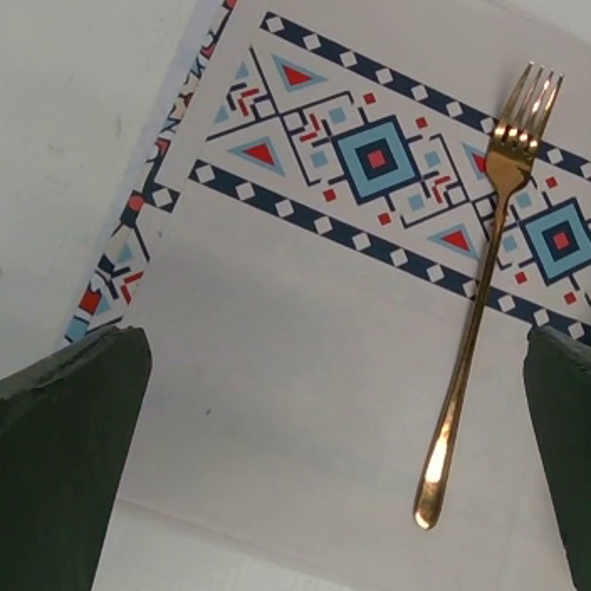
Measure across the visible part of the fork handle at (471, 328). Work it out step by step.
Actual span: about 15.4 cm
Opposite edges: (422, 528), (505, 194)
Span in the image = sqrt((505 - 422)^2 + (528 - 194)^2) = 344 px
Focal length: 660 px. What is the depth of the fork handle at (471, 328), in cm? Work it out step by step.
Distance = focal length * actual span / span in the image = 660 * 15.4 / 344 = 29.5 cm
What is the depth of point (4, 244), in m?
0.261
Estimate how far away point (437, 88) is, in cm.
31.3
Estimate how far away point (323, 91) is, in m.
0.300
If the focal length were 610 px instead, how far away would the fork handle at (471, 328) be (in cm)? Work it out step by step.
Distance = focal length * actual span / span in the image = 610 * 15.4 / 344 = 27.3 cm
